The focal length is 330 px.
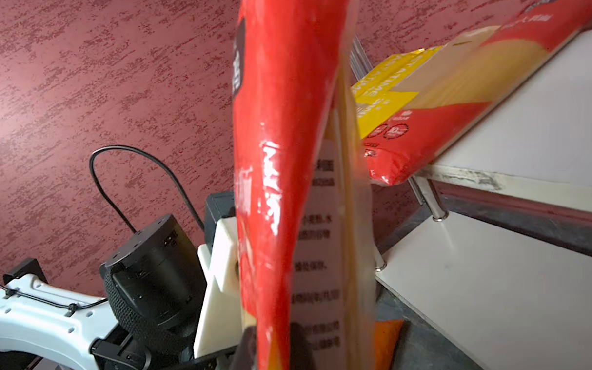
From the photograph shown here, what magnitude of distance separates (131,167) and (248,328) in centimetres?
70.4

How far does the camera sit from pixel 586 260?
1.542 ft

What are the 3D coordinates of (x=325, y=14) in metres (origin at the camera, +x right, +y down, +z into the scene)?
(0.006, -0.034, 0.068)

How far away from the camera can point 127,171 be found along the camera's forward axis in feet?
2.27

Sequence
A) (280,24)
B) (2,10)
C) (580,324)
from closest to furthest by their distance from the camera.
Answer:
1. (280,24)
2. (580,324)
3. (2,10)

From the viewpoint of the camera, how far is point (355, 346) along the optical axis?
0.289 feet

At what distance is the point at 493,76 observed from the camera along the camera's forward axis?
28.7cm

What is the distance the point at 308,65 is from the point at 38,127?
2.537 feet

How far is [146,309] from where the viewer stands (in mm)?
231

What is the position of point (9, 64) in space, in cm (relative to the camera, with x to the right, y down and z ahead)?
(-57.5, -22.6, 59.2)

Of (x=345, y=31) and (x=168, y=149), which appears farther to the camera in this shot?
(x=168, y=149)

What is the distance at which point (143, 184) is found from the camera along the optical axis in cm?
70.6

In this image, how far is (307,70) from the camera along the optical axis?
0.07m

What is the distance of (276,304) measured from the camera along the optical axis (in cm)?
7.0

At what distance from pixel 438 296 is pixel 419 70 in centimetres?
32.9

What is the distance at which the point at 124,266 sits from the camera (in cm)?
22.4

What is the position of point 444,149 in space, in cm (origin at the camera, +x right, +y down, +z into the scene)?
(11.6, -2.8, 27.0)

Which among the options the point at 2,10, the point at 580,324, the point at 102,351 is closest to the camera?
the point at 102,351

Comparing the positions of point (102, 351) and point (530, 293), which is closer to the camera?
point (102, 351)

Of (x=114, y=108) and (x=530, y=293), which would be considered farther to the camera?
(x=114, y=108)

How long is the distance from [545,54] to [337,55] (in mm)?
311

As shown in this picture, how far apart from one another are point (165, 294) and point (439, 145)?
0.23 meters

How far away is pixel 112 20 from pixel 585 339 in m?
0.89
